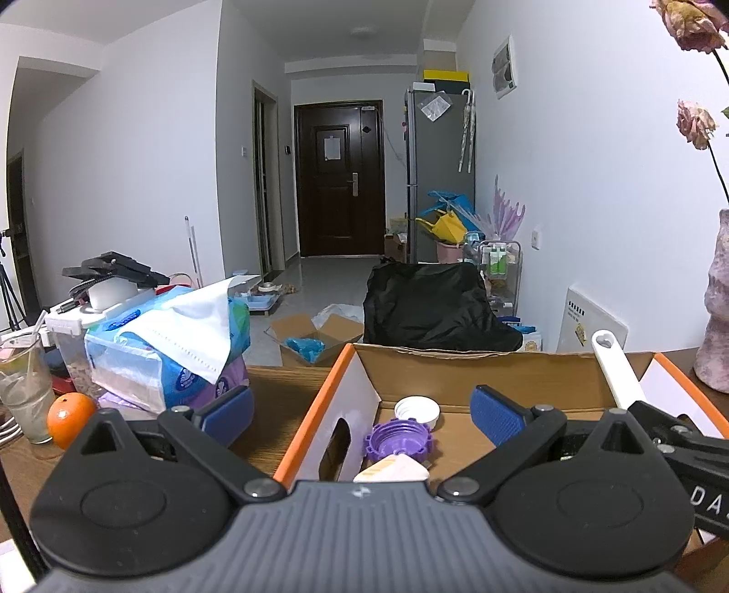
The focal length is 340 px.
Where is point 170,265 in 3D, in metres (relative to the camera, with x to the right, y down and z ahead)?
(-1.544, -0.314, 2.417)

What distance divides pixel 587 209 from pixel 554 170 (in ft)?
1.085

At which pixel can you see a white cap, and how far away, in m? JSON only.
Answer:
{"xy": [418, 410], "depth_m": 0.298}

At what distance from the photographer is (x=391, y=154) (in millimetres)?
4133

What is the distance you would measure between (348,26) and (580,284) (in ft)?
11.002

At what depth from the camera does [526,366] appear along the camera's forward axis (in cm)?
29.0

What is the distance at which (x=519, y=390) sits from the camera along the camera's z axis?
29.9 centimetres

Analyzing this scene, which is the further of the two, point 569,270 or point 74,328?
point 569,270

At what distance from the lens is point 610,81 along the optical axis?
0.722 m

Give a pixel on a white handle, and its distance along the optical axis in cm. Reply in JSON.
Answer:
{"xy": [613, 370], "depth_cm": 23.6}

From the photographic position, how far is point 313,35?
2861 mm

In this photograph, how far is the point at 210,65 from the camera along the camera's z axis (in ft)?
6.297

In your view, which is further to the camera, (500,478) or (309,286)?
(309,286)

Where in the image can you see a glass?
(23, 392)

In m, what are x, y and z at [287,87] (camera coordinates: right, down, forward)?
(-0.999, -2.852, 3.760)

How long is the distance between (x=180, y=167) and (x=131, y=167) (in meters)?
0.505

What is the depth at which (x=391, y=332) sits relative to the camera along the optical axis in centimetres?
129.4

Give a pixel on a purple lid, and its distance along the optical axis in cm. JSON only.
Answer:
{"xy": [398, 440], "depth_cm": 26.3}

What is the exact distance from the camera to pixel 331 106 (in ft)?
12.894

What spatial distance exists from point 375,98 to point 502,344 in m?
3.928

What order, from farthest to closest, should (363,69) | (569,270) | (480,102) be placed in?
(363,69)
(480,102)
(569,270)
